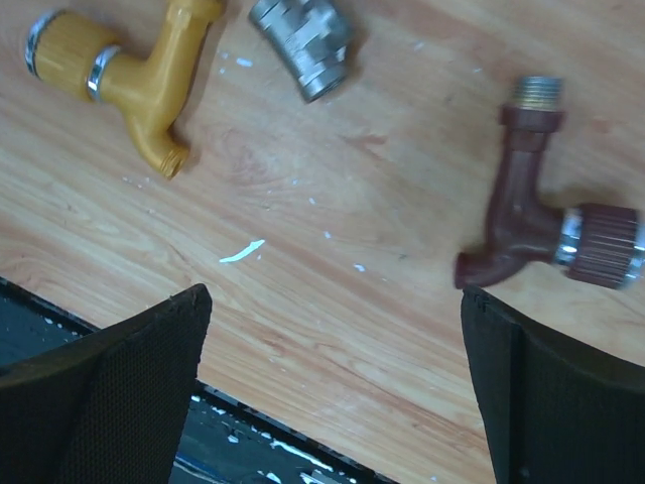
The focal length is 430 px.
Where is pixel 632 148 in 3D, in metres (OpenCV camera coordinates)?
(0.146, -0.044, 0.192)

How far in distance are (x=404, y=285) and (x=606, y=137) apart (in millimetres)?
126

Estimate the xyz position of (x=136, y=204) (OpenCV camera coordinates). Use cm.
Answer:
(-11.3, -2.3, 27.2)

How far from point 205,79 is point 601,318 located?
249mm

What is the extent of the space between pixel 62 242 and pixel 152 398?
23.2cm

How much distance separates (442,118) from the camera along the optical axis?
0.209m

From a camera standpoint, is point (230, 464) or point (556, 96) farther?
point (230, 464)

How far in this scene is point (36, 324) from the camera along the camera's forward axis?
33.2cm

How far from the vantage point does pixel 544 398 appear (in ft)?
0.272

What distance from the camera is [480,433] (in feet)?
0.889

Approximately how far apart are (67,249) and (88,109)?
9.8cm

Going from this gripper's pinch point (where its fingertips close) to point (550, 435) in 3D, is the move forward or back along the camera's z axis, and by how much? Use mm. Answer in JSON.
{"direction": "back", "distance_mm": 69}

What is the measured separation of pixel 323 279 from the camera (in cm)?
25.9

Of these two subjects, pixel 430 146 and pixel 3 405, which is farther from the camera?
pixel 430 146

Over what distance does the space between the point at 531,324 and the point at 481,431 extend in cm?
19.9

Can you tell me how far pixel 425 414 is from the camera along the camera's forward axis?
0.276 meters

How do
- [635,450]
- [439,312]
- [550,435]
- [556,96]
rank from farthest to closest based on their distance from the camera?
[439,312] > [556,96] > [550,435] > [635,450]

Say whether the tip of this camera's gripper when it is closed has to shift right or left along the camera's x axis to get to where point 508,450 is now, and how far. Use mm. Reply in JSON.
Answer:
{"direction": "right", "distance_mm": 40}

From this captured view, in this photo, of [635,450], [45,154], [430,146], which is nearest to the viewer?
[635,450]

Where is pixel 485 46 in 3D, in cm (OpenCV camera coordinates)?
(7.5, -9.0, 19.3)

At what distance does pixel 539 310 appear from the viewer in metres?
0.232

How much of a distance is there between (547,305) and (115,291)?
273 mm

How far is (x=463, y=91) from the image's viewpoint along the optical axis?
20.2cm

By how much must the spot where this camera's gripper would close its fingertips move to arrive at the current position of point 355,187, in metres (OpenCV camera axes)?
(0.013, -0.048, 0.084)

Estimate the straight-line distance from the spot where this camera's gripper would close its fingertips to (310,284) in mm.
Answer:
114

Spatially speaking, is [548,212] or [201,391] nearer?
[548,212]

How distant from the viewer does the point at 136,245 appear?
28.4 centimetres
